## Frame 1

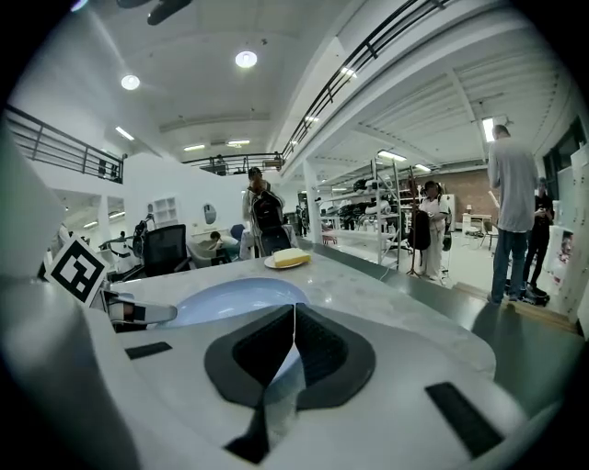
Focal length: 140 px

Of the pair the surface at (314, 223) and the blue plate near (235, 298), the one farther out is the surface at (314, 223).
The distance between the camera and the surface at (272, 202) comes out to 1.45m.
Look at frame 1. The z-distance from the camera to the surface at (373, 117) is 1.91m.
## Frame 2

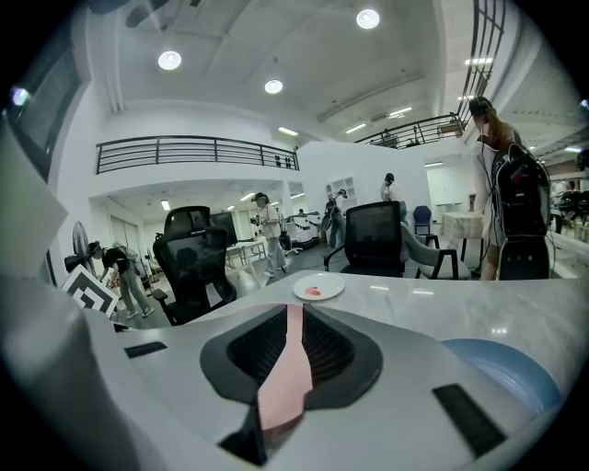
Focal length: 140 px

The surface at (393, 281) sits 0.32m from the camera.
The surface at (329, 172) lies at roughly 3.95m from the camera.
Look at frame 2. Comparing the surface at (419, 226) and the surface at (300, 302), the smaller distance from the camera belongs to the surface at (300, 302).
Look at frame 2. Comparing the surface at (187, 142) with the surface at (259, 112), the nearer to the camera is the surface at (187, 142).
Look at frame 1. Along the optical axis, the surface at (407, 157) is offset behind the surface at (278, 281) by 2.93m.
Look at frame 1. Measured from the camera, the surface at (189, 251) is 1.04m away.
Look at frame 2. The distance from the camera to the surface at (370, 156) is 3.14m.
